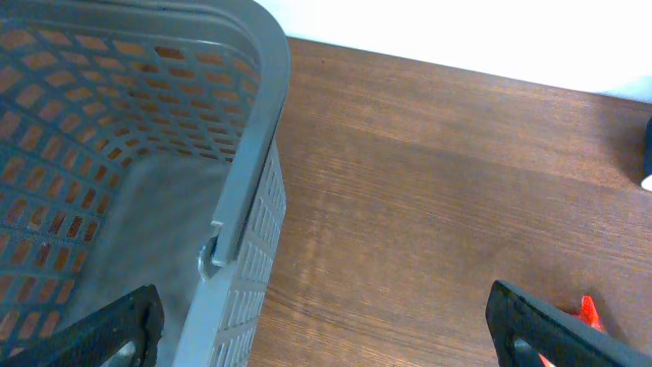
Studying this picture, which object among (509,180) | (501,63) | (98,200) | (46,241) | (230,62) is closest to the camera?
(230,62)

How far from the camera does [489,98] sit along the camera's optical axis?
50.3 centimetres

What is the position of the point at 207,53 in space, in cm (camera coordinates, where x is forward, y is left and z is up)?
(25.4, 9.3, 10.1)

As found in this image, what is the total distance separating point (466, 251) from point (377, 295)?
0.422 ft

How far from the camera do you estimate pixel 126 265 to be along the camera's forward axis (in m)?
0.43

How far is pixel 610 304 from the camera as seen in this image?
394 mm

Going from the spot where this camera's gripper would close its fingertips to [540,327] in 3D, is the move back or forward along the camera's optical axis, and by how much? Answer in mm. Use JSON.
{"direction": "back", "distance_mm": 23}

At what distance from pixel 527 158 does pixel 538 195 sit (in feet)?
0.18

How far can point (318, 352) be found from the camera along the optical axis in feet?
1.31

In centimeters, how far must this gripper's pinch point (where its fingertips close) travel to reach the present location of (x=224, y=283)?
8.9

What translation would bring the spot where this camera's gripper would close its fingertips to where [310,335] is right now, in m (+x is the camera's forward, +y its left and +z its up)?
(0.311, 0.021, -0.153)

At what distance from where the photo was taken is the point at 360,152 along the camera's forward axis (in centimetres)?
48.8

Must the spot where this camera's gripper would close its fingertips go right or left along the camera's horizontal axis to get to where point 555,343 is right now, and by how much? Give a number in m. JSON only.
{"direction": "right", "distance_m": 0.048}

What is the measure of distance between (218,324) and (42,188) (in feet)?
1.01

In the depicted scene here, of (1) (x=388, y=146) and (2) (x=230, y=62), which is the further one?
(1) (x=388, y=146)

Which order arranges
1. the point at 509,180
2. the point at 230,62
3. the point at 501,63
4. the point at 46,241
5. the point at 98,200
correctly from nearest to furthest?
the point at 230,62, the point at 46,241, the point at 98,200, the point at 509,180, the point at 501,63

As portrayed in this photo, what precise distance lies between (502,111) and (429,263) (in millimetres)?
258

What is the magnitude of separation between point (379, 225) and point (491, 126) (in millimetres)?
225

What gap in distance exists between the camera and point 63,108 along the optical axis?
0.34 meters

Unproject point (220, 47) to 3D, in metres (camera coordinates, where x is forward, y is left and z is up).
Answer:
(0.240, 0.078, 0.100)

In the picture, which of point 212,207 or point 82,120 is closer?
point 82,120

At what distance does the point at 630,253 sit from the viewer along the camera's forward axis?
41.2 centimetres

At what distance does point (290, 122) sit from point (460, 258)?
311 mm

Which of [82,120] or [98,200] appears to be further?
[98,200]

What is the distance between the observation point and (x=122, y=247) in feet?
1.44

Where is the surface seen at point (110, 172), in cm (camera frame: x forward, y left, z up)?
(43.6, 28.9, 1.5)

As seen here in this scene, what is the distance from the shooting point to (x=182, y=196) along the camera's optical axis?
1.499ft
